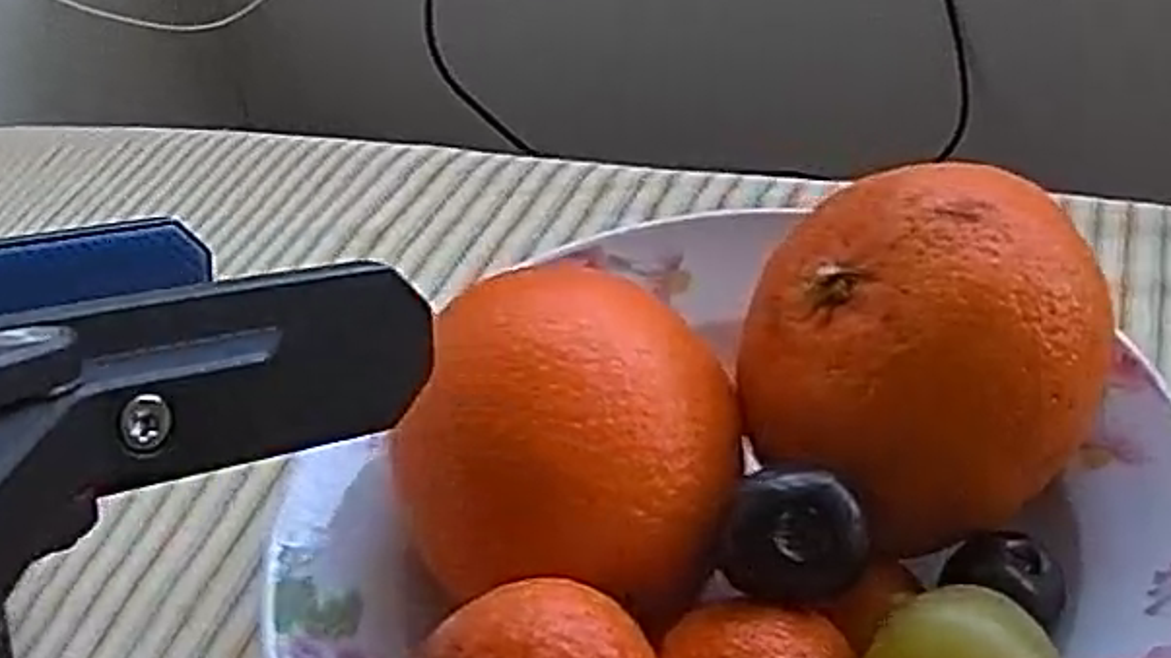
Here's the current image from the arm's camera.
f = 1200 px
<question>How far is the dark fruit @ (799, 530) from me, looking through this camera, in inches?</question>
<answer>7.1 in</answer>
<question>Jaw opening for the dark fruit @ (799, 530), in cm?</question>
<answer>2.3 cm</answer>
